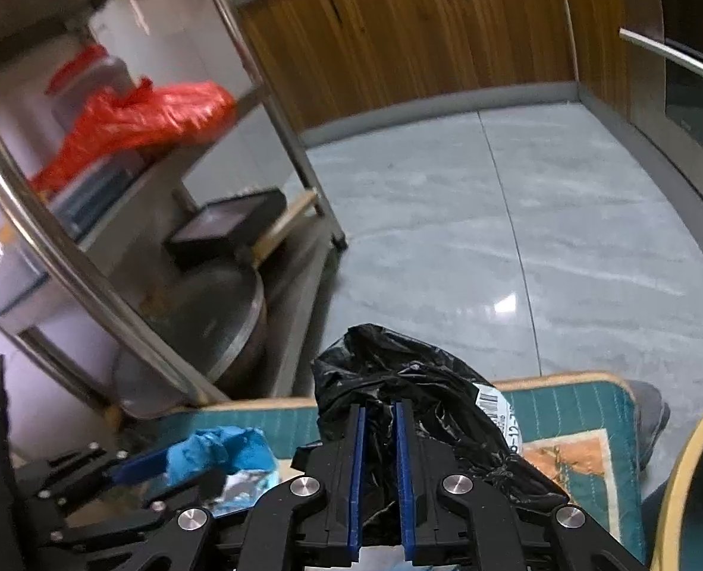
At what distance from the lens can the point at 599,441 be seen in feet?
0.709

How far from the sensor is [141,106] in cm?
38.5

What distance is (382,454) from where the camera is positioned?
0.369 ft

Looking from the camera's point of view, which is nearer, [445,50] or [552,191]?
[552,191]

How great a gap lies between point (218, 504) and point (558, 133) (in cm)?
130.3

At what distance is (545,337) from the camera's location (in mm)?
554

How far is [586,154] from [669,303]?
0.594 meters

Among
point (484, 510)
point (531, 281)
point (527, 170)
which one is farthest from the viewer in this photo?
point (527, 170)

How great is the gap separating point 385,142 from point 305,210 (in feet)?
2.595

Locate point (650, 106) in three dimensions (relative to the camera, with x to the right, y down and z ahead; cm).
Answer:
(72.3, -48.5, 60.4)

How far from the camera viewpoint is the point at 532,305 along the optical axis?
0.609 metres

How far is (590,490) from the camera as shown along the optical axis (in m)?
0.196

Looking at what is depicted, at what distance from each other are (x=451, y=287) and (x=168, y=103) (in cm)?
59.8

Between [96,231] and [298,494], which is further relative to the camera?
[96,231]

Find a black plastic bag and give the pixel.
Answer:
(411, 390)

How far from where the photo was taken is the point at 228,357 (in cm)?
46.7

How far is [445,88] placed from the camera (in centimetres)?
126.7

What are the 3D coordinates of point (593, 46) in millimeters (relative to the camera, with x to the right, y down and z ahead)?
(755, -827, 813)
